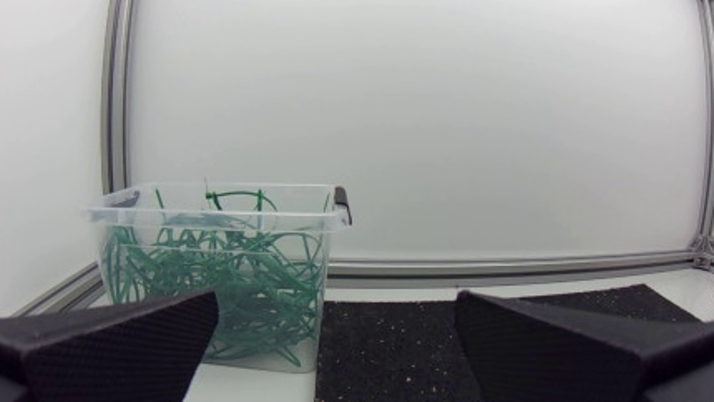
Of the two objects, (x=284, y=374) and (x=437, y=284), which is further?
(x=437, y=284)

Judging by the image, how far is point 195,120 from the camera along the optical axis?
58.7 centimetres

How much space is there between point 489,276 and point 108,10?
32.12 inches

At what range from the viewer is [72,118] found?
444 millimetres

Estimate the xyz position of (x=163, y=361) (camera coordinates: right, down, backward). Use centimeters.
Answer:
(-4.6, 3.9, -7.6)

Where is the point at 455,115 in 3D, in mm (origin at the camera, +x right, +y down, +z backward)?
(168, -145, -614)

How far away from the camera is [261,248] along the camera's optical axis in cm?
31.9

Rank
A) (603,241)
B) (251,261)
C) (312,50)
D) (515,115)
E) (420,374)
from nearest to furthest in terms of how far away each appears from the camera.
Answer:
1. (251,261)
2. (420,374)
3. (312,50)
4. (515,115)
5. (603,241)

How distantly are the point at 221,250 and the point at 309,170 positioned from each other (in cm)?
31.6

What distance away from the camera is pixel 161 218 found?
303mm

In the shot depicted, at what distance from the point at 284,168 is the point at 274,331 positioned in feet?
1.061

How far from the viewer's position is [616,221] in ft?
2.207

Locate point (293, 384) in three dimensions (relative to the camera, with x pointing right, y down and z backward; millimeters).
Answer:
(-62, 183, -341)

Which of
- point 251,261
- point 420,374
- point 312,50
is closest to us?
point 251,261

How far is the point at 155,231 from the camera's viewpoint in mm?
312

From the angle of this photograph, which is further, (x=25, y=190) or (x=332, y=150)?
(x=332, y=150)

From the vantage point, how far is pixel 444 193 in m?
0.637

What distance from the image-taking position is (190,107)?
58.2cm

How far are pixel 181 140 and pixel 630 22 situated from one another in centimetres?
94.5

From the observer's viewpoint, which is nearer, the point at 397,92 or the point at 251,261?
the point at 251,261

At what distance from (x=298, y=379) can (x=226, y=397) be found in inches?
3.01

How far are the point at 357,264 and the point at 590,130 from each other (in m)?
0.521

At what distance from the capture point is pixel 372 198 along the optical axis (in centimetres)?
63.1
